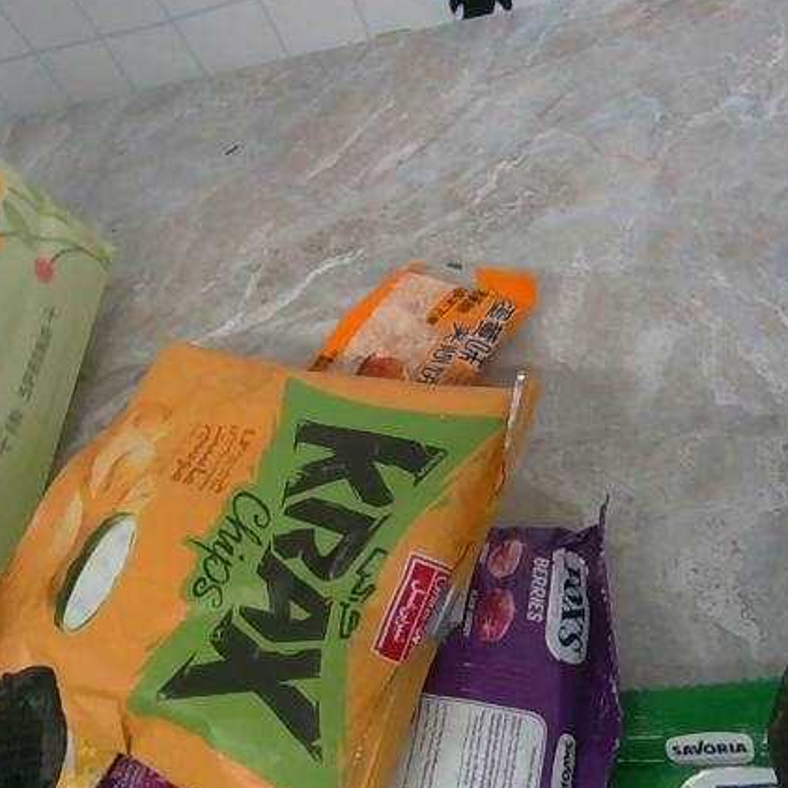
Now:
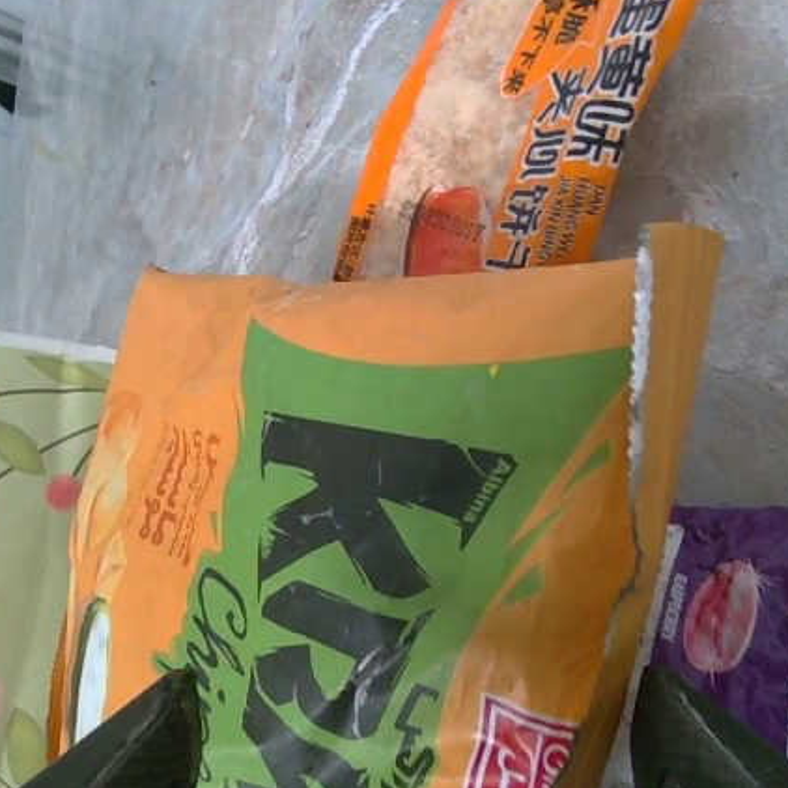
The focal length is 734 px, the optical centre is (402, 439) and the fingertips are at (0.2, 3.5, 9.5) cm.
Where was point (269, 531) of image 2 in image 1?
[297, 473]
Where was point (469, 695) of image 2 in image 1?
[404, 553]
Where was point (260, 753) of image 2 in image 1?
[266, 586]
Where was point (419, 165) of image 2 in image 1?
[369, 340]
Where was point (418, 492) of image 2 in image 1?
[396, 460]
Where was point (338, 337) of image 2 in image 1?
[356, 392]
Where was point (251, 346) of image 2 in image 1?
[290, 389]
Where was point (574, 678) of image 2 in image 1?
[457, 545]
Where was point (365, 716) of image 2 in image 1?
[339, 566]
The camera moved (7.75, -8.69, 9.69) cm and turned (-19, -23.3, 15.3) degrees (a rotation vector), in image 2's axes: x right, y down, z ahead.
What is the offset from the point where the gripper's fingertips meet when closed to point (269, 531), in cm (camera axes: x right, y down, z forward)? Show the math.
Same point in image 1: (297, 473)
Lens distortion: small
With the camera's turn undone = (297, 473) rotated by (19, 23.3, -15.3) degrees = (581, 207)
Disparity in y = 207 - 531 = -324 px
Pixels from centre = 207 - 439 = -232 px
Depth = (focal length · move down - pixels from centre · move ahead) / disparity = (734 · (-8.69) - (-232) · 9.69) / (-324) = (-6378.46 - (-2248.08)) / (-324) = -4130.38 / (-324) = 12.7 cm
Right of the camera = (x - centre x) · depth / focal length = (269 - 402) · 12.7 / 734 = -2.3 cm
Down from the camera = (y - centre y) · depth / focal length = (531 - 439) · 12.7 / 734 = 1.6 cm
From the fingertips = (right, down, depth) - fingertips = (-2.3, 1.6, 12.7) - (0.2, 3.5, 9.5) = (-2.5, -1.9, 3.2) cm
Between the fingers? no
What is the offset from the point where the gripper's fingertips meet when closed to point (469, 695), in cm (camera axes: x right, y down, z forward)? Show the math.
Same point in image 1: (404, 553)
Lens distortion: small
With the camera's turn undone = (404, 553) rotated by (19, 23.3, -15.3) degrees = (720, 257)
Disparity in y = 257 - 695 = -438 px
Pixels from centre = 257 - 439 = -182 px
Depth = (focal length · move down - pixels from centre · move ahead) / disparity = (734 · (-8.69) - (-182) · 9.69) / (-438) = (-6378.46 - (-1763.58)) / (-438) = -4614.88 / (-438) = 10.5 cm
Right of the camera = (x - centre x) · depth / focal length = (469 - 402) · 10.5 / 734 = 1.0 cm
Down from the camera = (y - centre y) · depth / focal length = (695 - 439) · 10.5 / 734 = 3.7 cm
From the fingertips = (right, down, depth) - fingertips = (1.0, 3.7, 10.5) - (0.2, 3.5, 9.5) = (0.8, 0.2, 1.0) cm
Between the fingers? maybe
